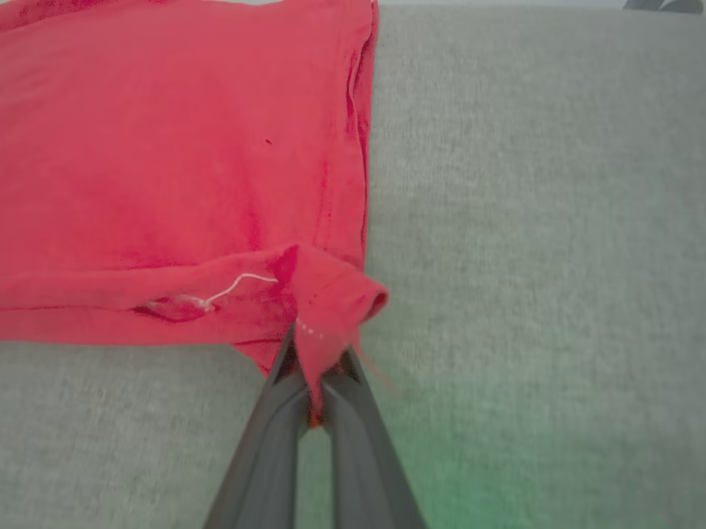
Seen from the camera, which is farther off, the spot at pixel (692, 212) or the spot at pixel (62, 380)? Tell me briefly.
It would be the spot at pixel (692, 212).

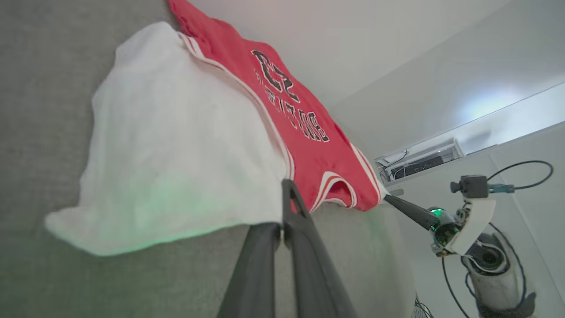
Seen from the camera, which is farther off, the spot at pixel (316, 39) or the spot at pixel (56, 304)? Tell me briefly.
It would be the spot at pixel (316, 39).

